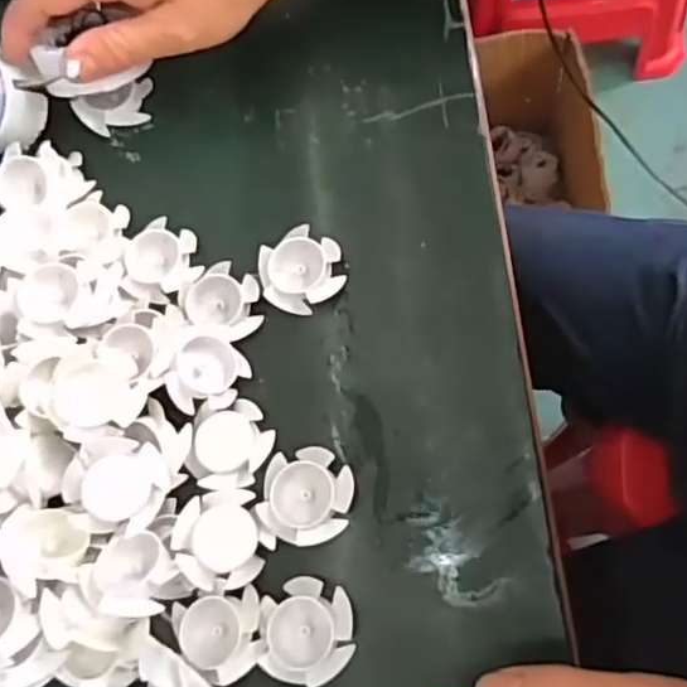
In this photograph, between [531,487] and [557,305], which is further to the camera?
[557,305]

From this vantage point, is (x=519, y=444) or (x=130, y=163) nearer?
(x=519, y=444)

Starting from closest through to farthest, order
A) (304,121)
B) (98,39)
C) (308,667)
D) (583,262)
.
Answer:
(308,667) → (98,39) → (304,121) → (583,262)

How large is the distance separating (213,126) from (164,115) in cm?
2.7

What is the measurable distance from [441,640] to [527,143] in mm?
913

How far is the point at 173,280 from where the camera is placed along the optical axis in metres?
0.365

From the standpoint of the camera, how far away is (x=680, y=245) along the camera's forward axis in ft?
1.728

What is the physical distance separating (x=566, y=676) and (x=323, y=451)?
135mm

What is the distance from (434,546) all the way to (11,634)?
17.3 cm

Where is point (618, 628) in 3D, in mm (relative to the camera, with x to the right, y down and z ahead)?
(175, 180, 460)

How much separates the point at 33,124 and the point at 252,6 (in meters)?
0.131

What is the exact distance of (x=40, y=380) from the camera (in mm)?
334

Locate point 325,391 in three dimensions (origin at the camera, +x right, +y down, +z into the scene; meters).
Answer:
(-0.007, 0.022, 0.349)

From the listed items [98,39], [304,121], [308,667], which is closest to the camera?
[308,667]

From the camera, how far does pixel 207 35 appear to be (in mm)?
355

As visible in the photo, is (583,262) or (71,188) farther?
(583,262)

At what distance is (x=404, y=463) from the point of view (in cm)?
33.5

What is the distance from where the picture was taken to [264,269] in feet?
1.171

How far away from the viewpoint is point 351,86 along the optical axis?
1.265 feet

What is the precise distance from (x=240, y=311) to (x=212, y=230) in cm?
5.1

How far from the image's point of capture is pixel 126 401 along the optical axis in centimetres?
33.6

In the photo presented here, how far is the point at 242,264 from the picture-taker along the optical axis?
37.3 cm

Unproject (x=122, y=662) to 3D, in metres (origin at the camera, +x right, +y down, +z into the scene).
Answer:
(-0.091, 0.133, 0.327)
